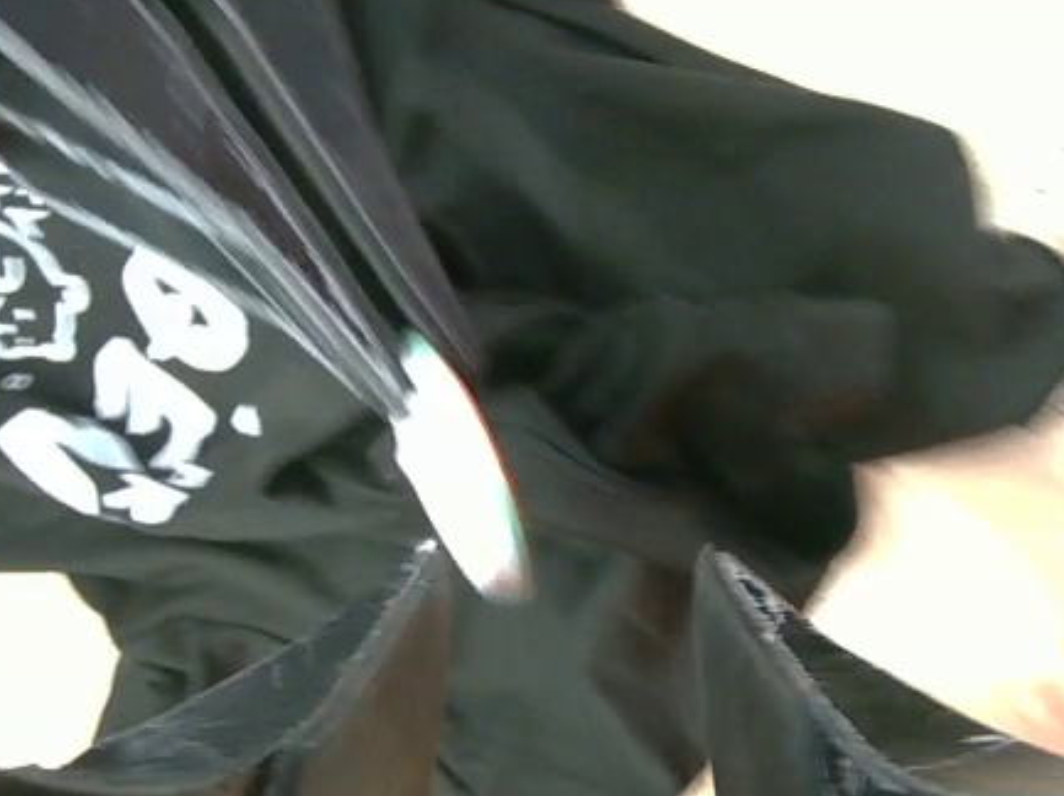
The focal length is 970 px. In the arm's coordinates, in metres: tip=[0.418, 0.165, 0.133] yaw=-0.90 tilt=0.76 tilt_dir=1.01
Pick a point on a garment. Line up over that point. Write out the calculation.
Garment: pixel (735, 281)
Spot straight below the gripper: (659, 494)
Error right in the picture ≈ 0.011 m
Error up in the picture ≈ 0.046 m
Picture right, in the arm's axes = (cos(yaw), sin(yaw)) = (cos(-0.90), sin(-0.90)) = (0.622, -0.783)
Picture up, in the arm's axes = (-sin(yaw), cos(yaw)) = (0.783, 0.622)
Move = error right * picture right + error up * picture up = 0.011 * (0.622, -0.783) + 0.046 * (0.783, 0.622) = (0.043, 0.020) m
Goal = tip + move = (0.418, 0.165) + (0.043, 0.020) = (0.461, 0.185) m
Length of the move = sqrt(0.043^2 + 0.020^2) = 0.047 m
Lined up before moving (within 0.02 m)? 0.047 >= 0.02, so no
